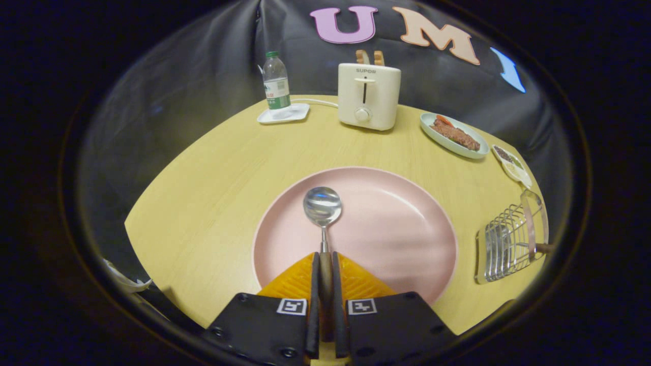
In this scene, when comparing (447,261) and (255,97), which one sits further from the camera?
(255,97)

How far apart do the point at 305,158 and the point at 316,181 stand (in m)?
0.09

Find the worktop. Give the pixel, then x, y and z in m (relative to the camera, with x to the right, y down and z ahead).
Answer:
(213, 173), at (-0.226, -0.037, 0.269)

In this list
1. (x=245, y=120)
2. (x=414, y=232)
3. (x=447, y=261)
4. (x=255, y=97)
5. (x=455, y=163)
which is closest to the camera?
(x=447, y=261)

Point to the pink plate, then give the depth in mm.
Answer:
[402,223], 175 mm

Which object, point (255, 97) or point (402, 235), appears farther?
point (255, 97)

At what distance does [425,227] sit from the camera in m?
0.17

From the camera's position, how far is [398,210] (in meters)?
0.19

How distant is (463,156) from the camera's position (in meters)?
0.28

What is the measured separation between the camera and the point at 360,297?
76mm

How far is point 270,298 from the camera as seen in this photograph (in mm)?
65

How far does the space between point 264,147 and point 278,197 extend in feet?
0.62

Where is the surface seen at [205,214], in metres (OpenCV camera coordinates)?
(-0.195, 0.045, 0.207)

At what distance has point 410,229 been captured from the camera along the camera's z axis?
0.556ft

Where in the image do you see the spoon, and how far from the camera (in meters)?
(322, 206), 0.184 meters

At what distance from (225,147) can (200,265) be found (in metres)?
0.30

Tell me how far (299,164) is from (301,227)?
0.425 feet

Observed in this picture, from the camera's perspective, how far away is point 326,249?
146 mm

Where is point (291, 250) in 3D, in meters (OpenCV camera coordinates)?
(-0.039, 0.073, 0.160)

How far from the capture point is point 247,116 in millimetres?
454
